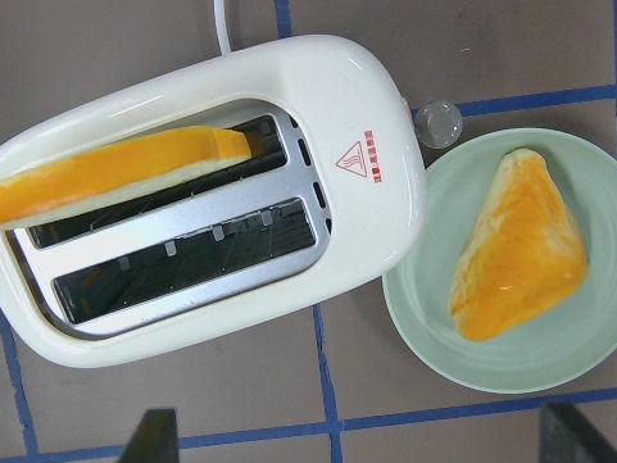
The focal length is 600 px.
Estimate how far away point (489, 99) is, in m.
0.43
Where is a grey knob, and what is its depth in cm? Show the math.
Location: (439, 122)
Edge pixels: (438, 100), (438, 149)
Size in pixels = 149 − 100 = 49 px
Real size ≈ 2.5 cm
Depth = focal length × real size / size in pixels = 600 × 2.5 / 49 = 30.6 cm
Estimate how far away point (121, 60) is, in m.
0.43
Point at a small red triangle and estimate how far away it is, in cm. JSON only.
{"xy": [352, 158], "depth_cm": 27.8}
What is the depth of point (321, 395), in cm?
47.5
